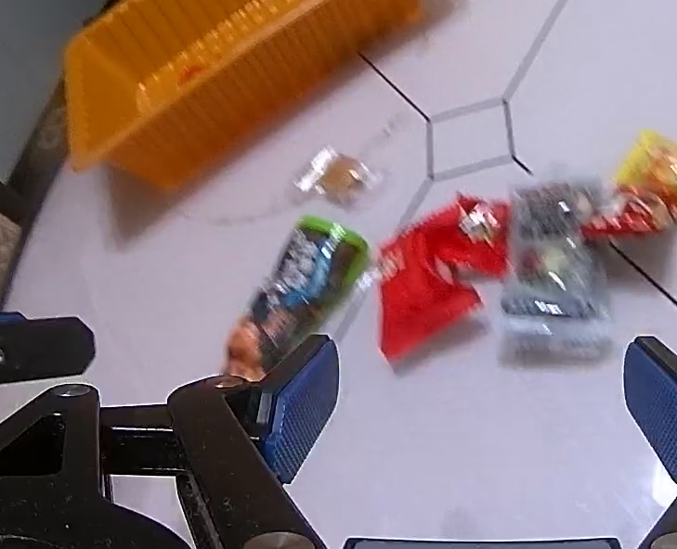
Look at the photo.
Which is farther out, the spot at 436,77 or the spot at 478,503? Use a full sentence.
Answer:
Checking the spot at 436,77 against the spot at 478,503, the farther from the camera turns out to be the spot at 436,77.
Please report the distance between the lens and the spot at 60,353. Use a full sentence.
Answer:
The distance between the camera and the spot at 60,353 comes out to 8.2 in.
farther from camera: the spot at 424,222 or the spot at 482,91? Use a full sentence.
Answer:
Measured from the camera, the farther of the spot at 424,222 and the spot at 482,91 is the spot at 482,91.
